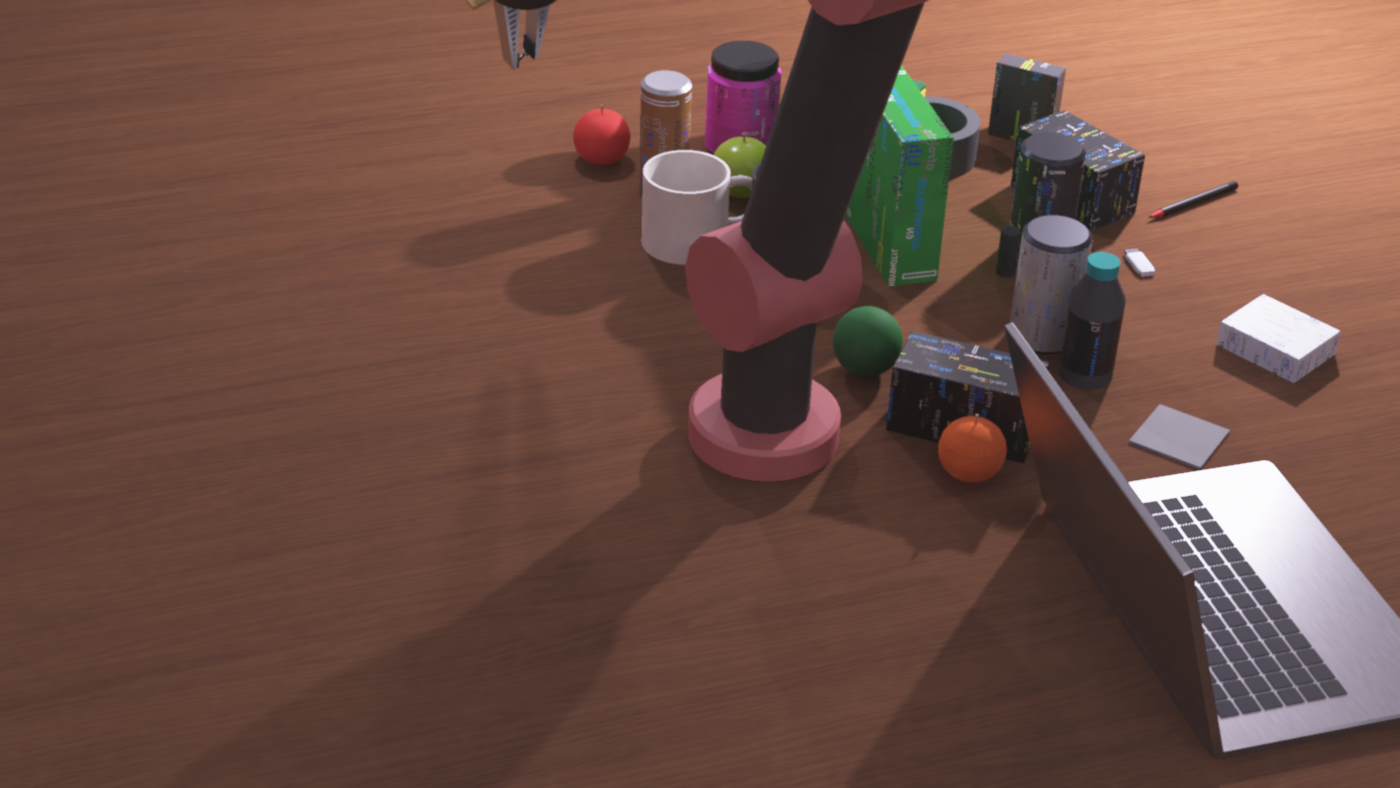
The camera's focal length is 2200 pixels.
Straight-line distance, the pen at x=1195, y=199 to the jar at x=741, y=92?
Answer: 0.50 m
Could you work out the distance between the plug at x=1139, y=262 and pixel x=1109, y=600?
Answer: 0.55 m
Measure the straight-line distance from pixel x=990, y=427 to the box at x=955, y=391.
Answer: 0.05 m
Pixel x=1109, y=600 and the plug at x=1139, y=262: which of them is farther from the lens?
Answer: the plug at x=1139, y=262
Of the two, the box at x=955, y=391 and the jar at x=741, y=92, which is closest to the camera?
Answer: the box
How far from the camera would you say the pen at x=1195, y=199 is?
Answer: 2.38 m
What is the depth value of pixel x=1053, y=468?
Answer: 1.84 m
